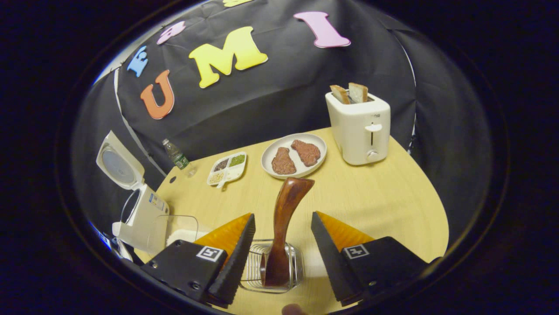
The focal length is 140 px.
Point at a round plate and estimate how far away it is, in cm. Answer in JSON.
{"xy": [284, 142], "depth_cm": 47.9}
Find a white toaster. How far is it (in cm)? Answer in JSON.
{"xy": [360, 120], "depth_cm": 22.8}
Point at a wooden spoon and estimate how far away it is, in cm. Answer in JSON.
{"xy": [274, 261], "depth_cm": 11.6}
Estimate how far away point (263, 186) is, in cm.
37.3
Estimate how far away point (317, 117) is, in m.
0.573
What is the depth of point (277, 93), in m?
0.524
